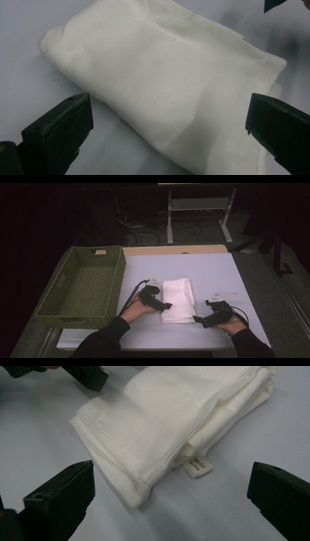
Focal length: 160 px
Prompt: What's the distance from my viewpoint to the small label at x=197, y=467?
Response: 15.0 cm

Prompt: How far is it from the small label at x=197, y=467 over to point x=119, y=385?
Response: 17.2 cm

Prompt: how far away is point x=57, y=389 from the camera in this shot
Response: 25.3 cm

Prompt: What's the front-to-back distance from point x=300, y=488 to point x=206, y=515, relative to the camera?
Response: 7.0 cm

